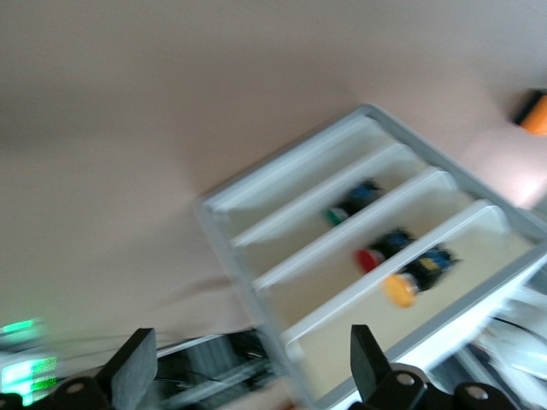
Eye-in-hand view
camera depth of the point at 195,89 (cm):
33.7
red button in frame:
Yep.
